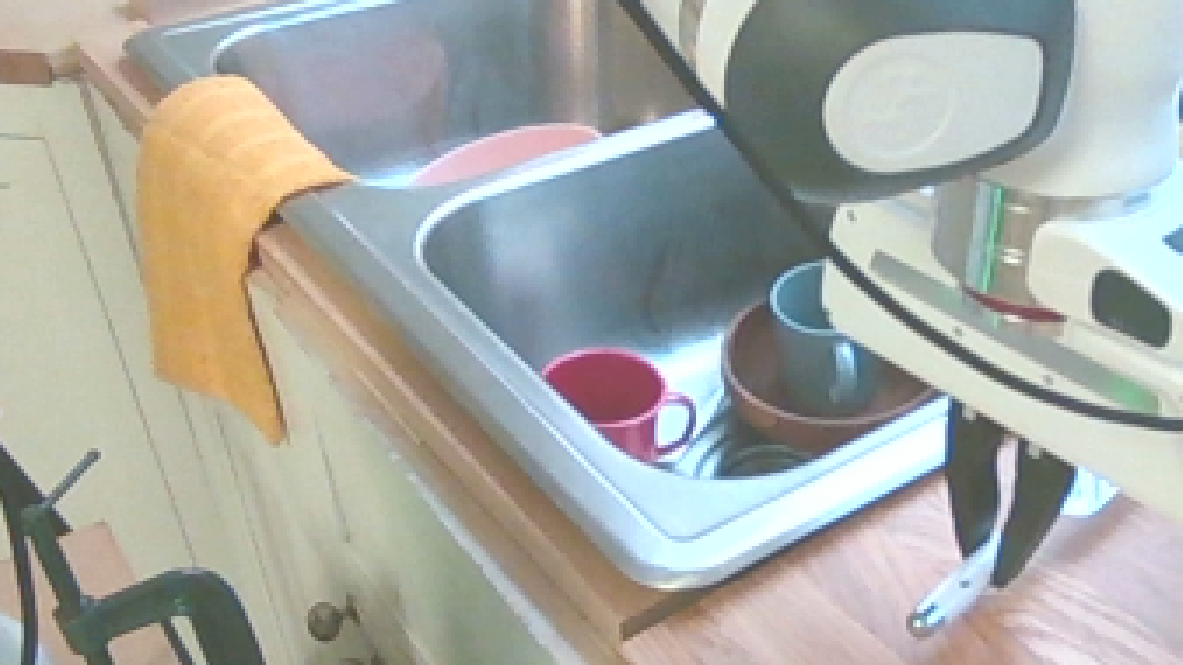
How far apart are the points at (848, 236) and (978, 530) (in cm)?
14.4
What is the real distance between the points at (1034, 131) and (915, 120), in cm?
4.2
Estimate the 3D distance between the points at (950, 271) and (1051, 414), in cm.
6.9
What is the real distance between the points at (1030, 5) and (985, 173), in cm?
8.4
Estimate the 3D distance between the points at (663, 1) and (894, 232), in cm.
14.8
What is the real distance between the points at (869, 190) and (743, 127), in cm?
4.5
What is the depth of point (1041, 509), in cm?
59.0
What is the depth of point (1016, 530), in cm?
59.7
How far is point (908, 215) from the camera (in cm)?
55.2
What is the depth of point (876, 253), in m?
0.58
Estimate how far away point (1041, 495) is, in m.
0.58
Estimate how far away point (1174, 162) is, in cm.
48.3
